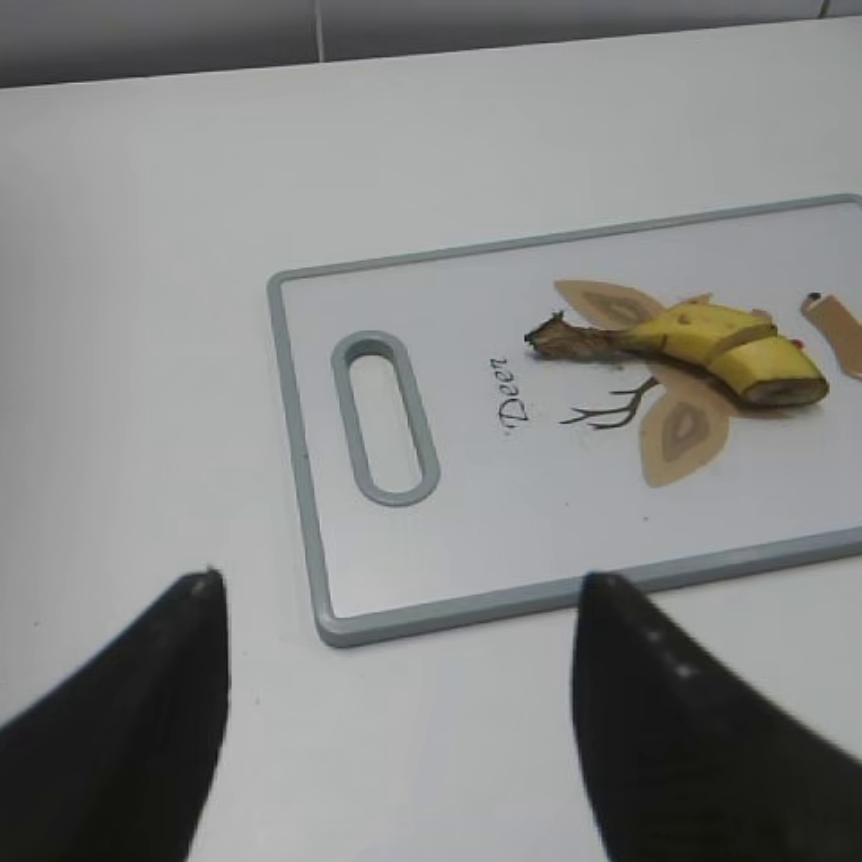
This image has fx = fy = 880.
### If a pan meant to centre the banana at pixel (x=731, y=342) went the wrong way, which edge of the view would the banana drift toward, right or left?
right

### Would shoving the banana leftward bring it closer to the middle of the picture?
yes

